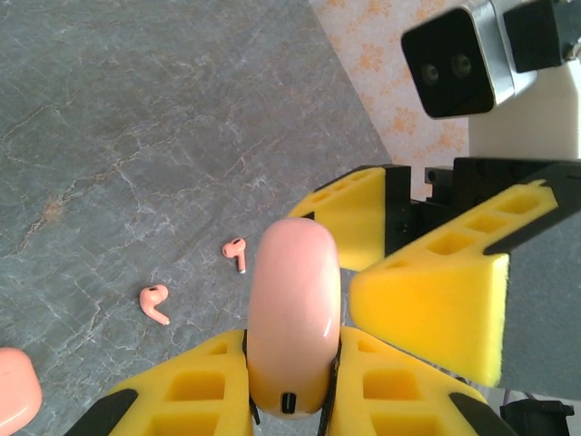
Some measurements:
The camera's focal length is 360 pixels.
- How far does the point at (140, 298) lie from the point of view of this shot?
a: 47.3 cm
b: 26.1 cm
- b
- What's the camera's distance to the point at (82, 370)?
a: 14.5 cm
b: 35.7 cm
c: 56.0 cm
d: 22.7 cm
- d
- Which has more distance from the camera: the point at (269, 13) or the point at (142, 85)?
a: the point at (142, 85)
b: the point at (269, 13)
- b
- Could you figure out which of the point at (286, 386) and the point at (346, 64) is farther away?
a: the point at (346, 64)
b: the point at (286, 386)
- a
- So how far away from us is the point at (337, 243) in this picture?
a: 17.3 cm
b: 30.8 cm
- a
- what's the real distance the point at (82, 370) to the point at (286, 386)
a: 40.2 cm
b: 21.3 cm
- b
